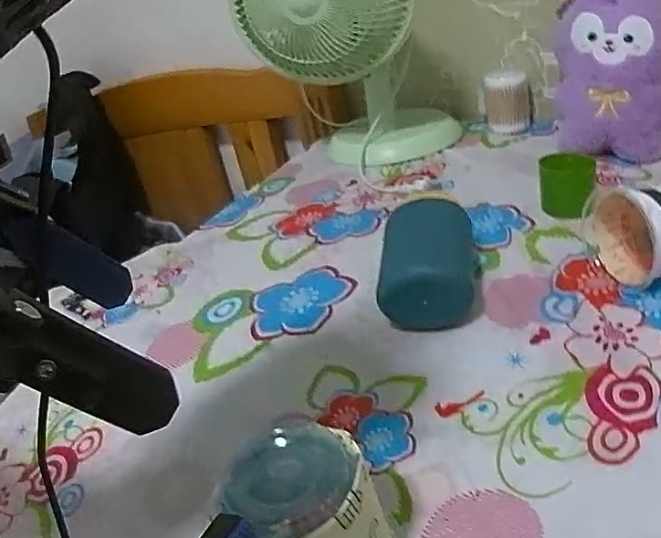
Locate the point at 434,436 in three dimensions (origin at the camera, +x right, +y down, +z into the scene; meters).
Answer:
(0.055, 0.091, 0.293)

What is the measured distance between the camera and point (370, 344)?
0.375 meters

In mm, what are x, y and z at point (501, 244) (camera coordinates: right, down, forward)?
(139, -22, 447)

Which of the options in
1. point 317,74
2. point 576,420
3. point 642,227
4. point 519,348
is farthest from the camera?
point 317,74

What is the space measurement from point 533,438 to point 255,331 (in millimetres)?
229

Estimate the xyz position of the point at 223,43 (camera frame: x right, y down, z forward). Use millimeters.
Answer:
(-197, -383, 894)

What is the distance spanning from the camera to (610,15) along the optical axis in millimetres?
516

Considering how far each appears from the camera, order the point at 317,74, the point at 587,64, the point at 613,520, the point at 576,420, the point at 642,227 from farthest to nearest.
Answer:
the point at 317,74 → the point at 587,64 → the point at 642,227 → the point at 576,420 → the point at 613,520

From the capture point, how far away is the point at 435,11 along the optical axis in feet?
2.269

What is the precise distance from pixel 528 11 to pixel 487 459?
22.69 inches

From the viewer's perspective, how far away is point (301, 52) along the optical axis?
0.588m

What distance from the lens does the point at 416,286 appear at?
352 millimetres

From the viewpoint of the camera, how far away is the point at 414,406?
0.318 meters

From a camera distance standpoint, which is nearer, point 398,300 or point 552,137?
point 398,300

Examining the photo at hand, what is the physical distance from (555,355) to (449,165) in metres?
0.339

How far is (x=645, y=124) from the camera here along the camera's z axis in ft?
1.685

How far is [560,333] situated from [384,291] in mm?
117

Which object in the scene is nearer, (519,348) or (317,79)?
(519,348)

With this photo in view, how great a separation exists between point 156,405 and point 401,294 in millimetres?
239

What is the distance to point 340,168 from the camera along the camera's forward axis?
676mm

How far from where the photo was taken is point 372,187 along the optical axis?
60.4 centimetres

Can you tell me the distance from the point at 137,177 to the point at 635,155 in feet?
3.196
